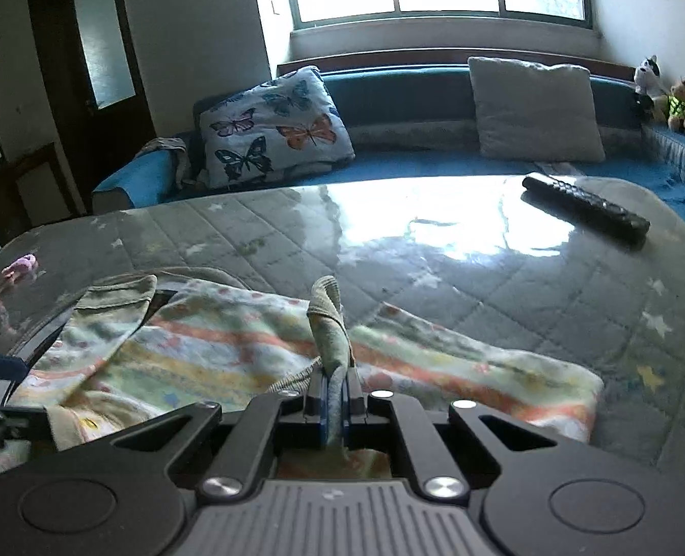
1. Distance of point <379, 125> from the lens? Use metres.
1.638 m
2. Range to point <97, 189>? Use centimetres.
127.0 cm
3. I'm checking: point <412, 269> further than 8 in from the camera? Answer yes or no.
yes
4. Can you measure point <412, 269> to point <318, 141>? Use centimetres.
129.3 cm
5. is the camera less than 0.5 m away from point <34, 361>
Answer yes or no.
yes
